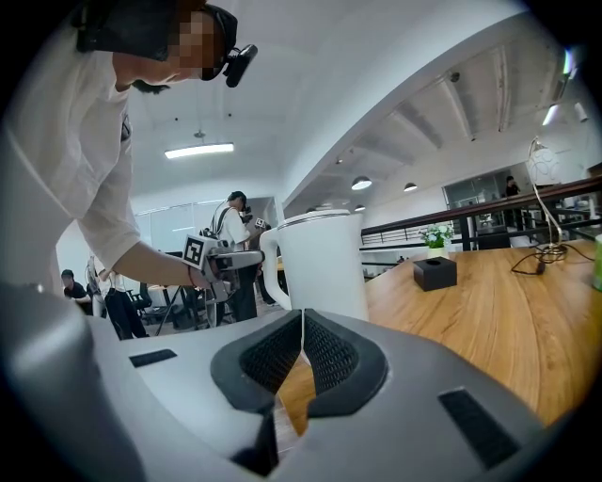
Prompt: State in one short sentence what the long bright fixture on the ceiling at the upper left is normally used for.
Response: It is used to light the room.

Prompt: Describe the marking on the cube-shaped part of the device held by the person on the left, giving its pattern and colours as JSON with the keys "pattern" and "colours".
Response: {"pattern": "square fiducial-style marker", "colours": ["black", "white"]}

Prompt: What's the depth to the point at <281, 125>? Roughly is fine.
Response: 2.8 metres

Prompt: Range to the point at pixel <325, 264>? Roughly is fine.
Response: 0.2 metres

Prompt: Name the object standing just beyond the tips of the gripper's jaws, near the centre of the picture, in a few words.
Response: a white mug with a handle

